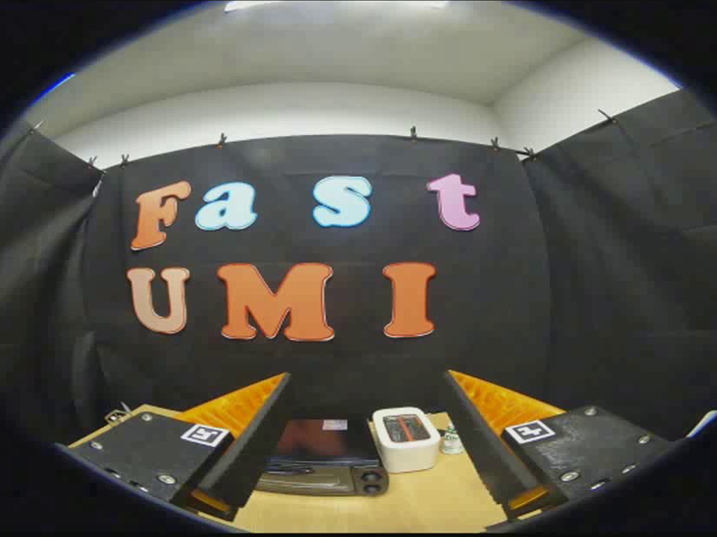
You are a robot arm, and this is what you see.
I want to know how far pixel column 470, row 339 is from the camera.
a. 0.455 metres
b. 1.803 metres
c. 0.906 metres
c

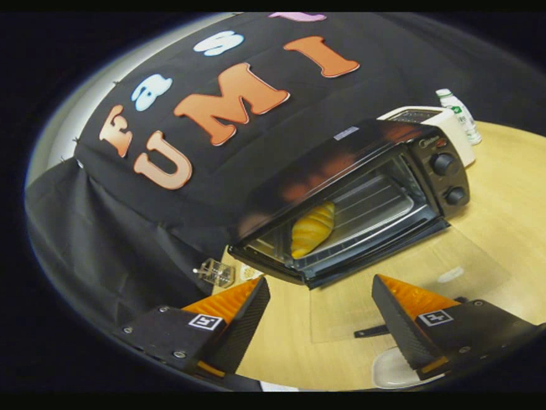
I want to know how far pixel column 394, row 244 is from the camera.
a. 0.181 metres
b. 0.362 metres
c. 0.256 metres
c

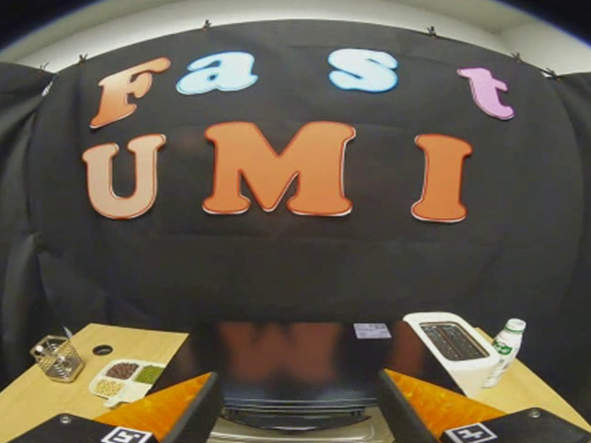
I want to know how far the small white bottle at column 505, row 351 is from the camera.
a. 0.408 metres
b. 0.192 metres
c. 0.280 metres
a

